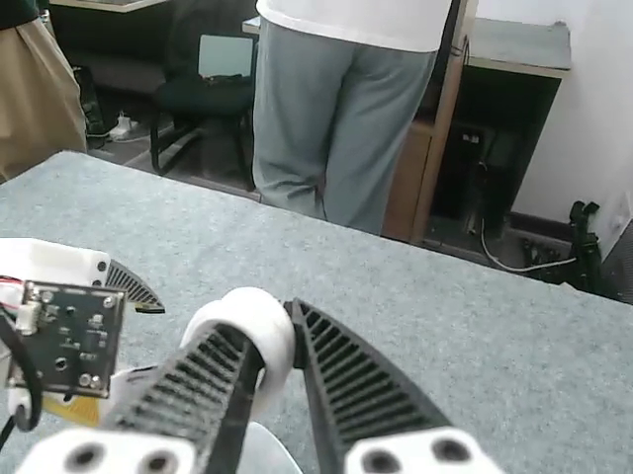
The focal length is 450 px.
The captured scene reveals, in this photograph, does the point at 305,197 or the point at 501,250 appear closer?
the point at 305,197

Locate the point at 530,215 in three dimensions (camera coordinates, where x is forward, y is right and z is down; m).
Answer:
(1.675, 0.814, -0.059)

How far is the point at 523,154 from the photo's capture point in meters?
1.471

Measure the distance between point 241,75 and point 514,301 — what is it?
1541mm

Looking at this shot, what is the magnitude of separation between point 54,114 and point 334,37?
0.687 meters

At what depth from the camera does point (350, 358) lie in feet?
0.340

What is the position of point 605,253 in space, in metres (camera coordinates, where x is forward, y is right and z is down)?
(1.411, 0.922, 0.068)

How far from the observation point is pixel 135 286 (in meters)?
0.284

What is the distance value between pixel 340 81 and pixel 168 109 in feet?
3.339

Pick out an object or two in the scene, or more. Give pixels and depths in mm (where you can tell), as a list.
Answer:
- wooden cabinet (435, 168)
- chair (198, 109): 1641 mm

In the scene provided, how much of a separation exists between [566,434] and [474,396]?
0.084 m

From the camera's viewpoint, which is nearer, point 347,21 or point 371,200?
point 347,21

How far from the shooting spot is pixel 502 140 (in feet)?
4.814

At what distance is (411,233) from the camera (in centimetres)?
154.8

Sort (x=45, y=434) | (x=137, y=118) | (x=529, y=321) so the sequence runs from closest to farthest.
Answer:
(x=45, y=434)
(x=529, y=321)
(x=137, y=118)

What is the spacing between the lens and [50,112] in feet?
3.385

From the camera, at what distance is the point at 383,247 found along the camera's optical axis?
0.608 metres

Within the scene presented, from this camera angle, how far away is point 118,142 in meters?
2.087
